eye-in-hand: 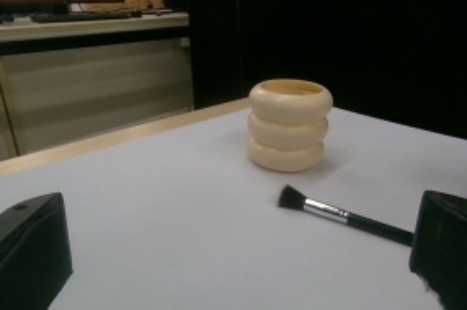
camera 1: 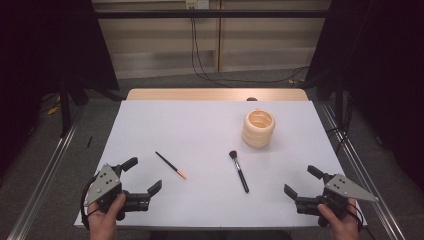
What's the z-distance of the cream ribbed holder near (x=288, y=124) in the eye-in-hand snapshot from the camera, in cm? 41.7 cm
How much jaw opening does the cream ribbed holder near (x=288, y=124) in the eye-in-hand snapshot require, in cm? 9.5 cm
